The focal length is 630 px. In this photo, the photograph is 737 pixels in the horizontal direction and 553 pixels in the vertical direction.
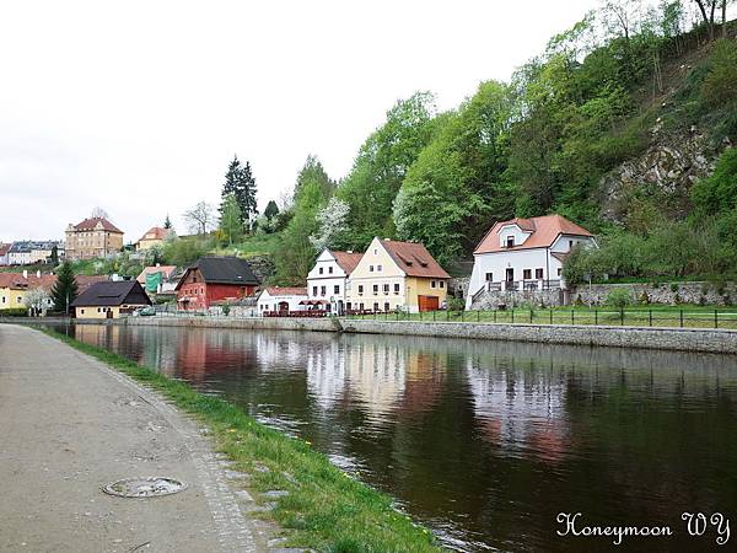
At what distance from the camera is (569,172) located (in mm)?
64188

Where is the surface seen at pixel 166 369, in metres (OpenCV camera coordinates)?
(-8.68, 3.98, 26.86)

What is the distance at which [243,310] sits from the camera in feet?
261

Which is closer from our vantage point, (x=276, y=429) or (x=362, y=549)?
(x=362, y=549)

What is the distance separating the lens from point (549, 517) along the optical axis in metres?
8.90

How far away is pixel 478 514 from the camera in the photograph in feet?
29.6

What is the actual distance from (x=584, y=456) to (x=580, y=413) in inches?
179

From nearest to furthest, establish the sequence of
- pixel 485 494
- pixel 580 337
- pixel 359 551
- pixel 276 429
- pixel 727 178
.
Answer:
pixel 359 551, pixel 485 494, pixel 276 429, pixel 580 337, pixel 727 178

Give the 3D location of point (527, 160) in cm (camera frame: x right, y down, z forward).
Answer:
(1709, -1247, 6719)

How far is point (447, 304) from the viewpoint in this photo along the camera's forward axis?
5703 centimetres

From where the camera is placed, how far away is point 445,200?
71.8 meters

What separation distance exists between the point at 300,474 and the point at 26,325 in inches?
3155

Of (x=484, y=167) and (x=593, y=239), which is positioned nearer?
(x=593, y=239)

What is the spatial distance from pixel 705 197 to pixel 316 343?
31.1 meters

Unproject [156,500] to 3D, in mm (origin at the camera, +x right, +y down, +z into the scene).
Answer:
(-2458, 2601, 7258)

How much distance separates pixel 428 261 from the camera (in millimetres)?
69188

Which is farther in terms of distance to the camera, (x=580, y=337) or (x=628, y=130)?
(x=628, y=130)

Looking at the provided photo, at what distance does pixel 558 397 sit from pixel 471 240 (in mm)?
57134

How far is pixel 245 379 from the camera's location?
77.6 ft

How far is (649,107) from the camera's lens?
6356 centimetres

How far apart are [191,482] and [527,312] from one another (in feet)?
131

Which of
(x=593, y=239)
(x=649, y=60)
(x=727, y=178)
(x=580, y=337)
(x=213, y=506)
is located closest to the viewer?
(x=213, y=506)

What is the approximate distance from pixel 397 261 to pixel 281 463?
55.9 metres
